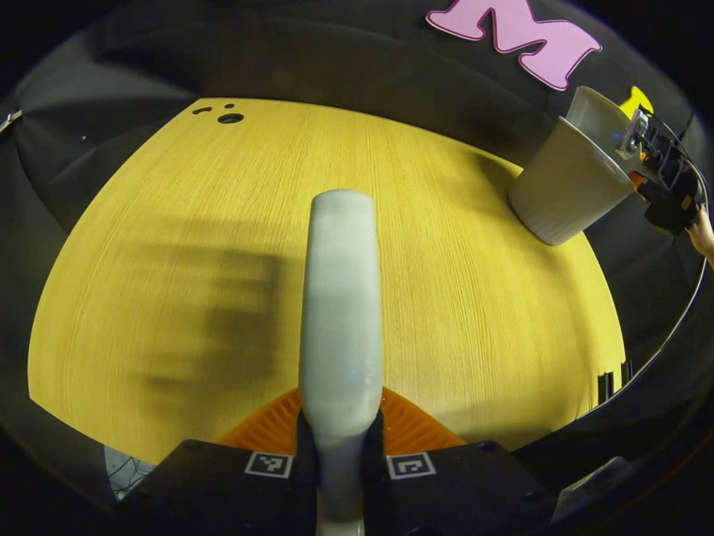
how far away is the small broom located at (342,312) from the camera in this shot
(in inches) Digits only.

4.5

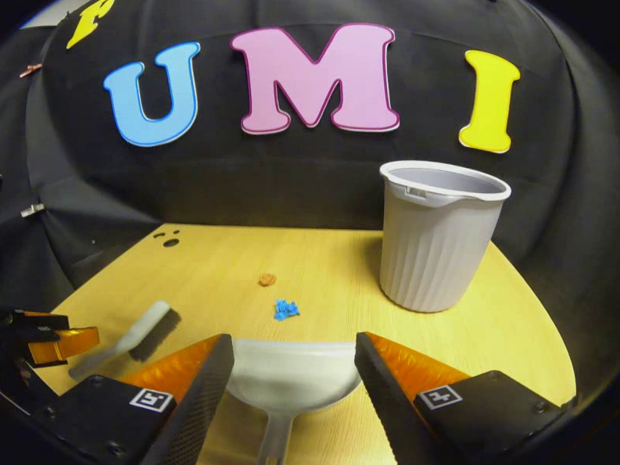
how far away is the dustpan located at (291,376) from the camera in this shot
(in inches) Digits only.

11.9

